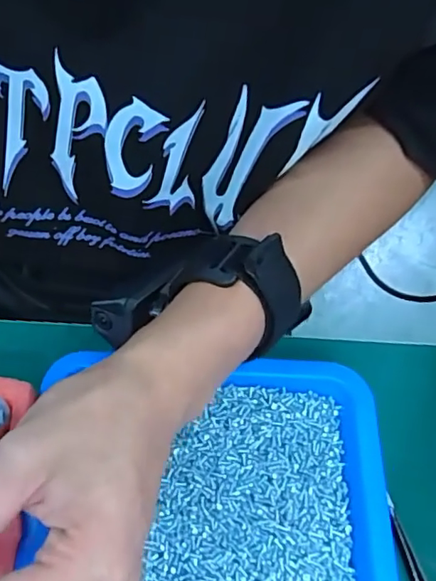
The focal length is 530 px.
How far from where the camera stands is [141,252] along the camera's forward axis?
323 millimetres

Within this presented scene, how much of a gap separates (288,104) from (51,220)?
142 mm

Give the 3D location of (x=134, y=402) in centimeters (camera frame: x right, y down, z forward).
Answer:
(-3.1, 4.0, 18.3)

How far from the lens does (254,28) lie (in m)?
0.228

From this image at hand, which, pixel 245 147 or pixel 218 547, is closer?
pixel 218 547

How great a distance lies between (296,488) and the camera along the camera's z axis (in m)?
0.271

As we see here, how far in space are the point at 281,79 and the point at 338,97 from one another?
1.00 inches

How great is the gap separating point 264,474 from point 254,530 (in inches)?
1.12

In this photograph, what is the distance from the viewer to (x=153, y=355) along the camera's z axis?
199 mm

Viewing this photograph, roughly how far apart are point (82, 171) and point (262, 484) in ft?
0.622

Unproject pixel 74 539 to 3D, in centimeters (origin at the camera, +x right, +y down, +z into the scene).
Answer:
(-4.2, 7.4, 14.3)

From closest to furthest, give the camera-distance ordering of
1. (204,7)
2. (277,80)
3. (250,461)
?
(204,7), (277,80), (250,461)

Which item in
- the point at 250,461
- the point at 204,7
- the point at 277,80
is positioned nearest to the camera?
the point at 204,7

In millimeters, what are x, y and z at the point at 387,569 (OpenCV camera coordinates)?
(75, 128, 243)

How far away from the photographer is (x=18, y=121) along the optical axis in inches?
10.19

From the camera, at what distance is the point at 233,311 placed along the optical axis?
228mm

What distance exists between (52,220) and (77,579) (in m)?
0.219

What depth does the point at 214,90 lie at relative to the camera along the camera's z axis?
25.3 centimetres

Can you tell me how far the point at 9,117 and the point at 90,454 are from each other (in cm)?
17.7

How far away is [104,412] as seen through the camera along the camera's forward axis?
0.569ft

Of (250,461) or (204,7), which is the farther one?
(250,461)

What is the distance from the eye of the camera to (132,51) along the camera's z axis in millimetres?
238
